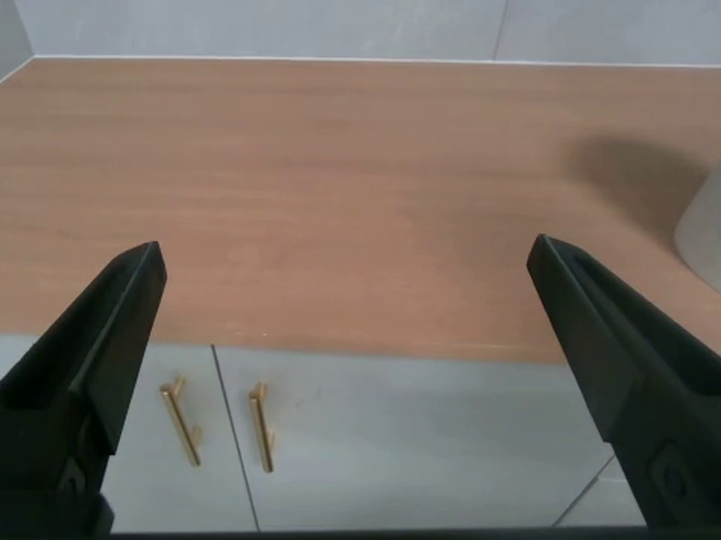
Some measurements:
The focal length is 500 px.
- distance camera point (539, 408)
Give it in millimeters.
= 490
- Along the viewing direction, how far away is point (245, 452) in millimeters?
= 577
- What's the z-distance of point (190, 23) from the camera in millimeters?
= 795
- Measure how much further back point (477, 38) is relative to point (720, 317). Give it in millimeters.
= 378
- How far apart, point to point, are point (22, 214) and point (245, 452) in millimeters?
= 367
